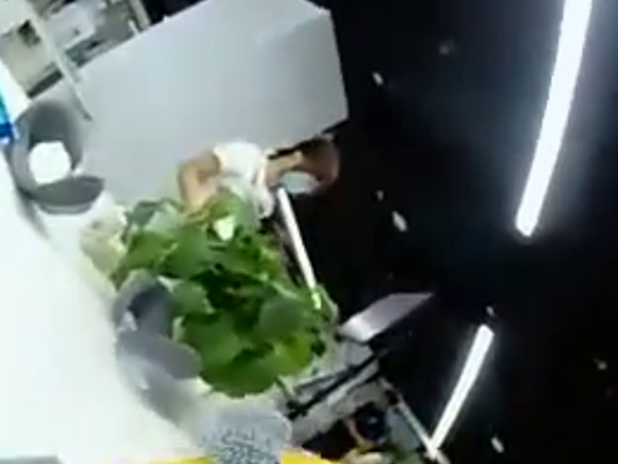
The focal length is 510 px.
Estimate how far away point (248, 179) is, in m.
1.829
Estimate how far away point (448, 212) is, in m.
3.833
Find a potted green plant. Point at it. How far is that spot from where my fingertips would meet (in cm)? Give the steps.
Where the fingertips would meet: pixel (256, 421), depth ≈ 12.4 cm
Potted green plant: pixel (253, 324), depth ≈ 71.1 cm
Forward = object depth - fingertip depth = 71.1 - 12.4 = 58.7 cm
Right of the fingertips ≈ -1.7 cm
Down from the fingertips ≈ 8.9 cm
Total distance = sqrt(forward^2 + right^2 + down^2) = sqrt(58.7^2 + (-1.7)^2 + 8.9^2) = 59.4 cm
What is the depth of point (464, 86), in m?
2.903
